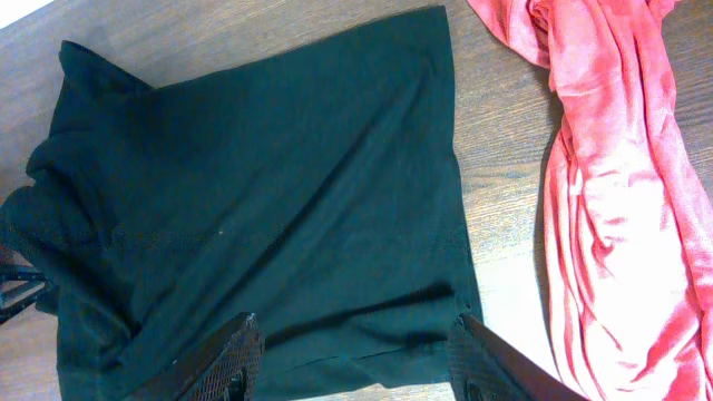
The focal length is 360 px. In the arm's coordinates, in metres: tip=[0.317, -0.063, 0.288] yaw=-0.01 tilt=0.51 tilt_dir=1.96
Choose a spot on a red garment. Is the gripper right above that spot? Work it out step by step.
Red garment: at (627, 204)
Going straight down, the gripper lands at: (415, 243)
Gap right in the image ≈ 0.190 m
Gap up in the image ≈ 0.041 m
Image right, in the arm's axes = (cos(yaw), sin(yaw)) = (cos(-0.01), sin(-0.01)) = (1.000, -0.010)
Image up, in the arm's axes = (-sin(yaw), cos(yaw)) = (0.010, 1.000)
Move = gap right × image right + gap up × image up = 0.190 × (1.000, -0.010) + 0.041 × (0.010, 1.000) = (0.190, 0.039) m
Target = tip + move = (0.317, -0.063) + (0.190, 0.039) = (0.507, -0.024) m
Length of the move = √(0.190² + 0.039²) = 0.194 m
Lined up (within 0.02 m)? 0.194 ≥ 0.02, so no
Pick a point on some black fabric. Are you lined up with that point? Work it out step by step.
Black fabric: at (246, 188)
Going straight down, the gripper lands at: (415, 243)
Gap right in the image ≈ -0.196 m
Gap up in the image ≈ 0.061 m
Image right, in the arm's axes = (cos(yaw), sin(yaw)) = (cos(-0.01), sin(-0.01)) = (1.000, -0.010)
Image up, in the arm's axes = (-sin(yaw), cos(yaw)) = (0.010, 1.000)
Move = gap right × image right + gap up × image up = -0.196 × (1.000, -0.010) + 0.061 × (0.010, 1.000) = (-0.195, 0.063) m
Target = tip + move = (0.317, -0.063) + (-0.195, 0.063) = (0.122, 0.000) m
Length of the move = √((-0.195)² + 0.063²) = 0.205 m
Lined up (within 0.02 m)? 0.205 ≥ 0.02, so no
